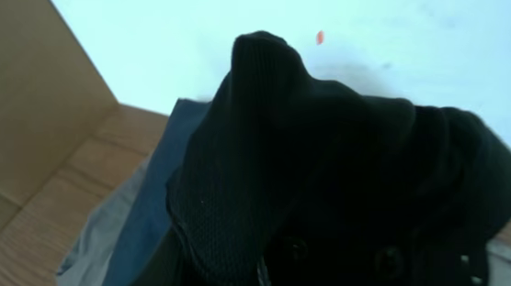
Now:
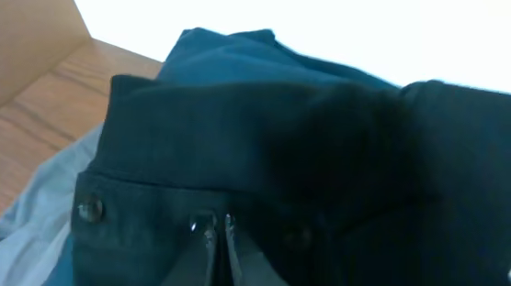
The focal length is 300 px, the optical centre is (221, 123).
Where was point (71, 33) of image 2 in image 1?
[103, 104]
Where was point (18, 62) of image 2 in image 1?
[68, 134]
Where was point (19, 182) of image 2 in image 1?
[77, 225]
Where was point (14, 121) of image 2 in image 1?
[69, 179]
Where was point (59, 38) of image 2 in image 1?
[95, 110]
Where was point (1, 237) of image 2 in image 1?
[70, 264]
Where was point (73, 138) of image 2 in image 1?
[112, 188]
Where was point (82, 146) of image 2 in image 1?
[119, 194]
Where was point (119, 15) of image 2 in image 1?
[137, 87]
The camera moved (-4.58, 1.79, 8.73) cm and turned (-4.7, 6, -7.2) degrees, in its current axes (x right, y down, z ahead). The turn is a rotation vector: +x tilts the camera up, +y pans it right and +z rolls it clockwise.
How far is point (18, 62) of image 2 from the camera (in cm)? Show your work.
Same point in image 1: (68, 134)
Lens distortion: small
Without the rotation = (68, 134) rotated by (4.7, -6, 7.2) degrees = (27, 87)
Parallax in y = 87 - 62 = 25 px
Pixels from centre = 87 - 123 = -36 px
Depth = (focal length * move down - pixels from centre * move ahead) / parallax = (300 * 1.79 - (-36) * 8.73) / 25 = (537 - (-314.28)) / 25 = 851.28 / 25 = 34.1 cm
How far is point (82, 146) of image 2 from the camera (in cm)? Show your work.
Same point in image 1: (119, 194)
Lens distortion: small
Without the rotation = (119, 194) rotated by (4.7, -6, 7.2) degrees = (77, 155)
Parallax in y = 155 - 146 = 9 px, too small to triangulate
Depth: about 25.5 cm
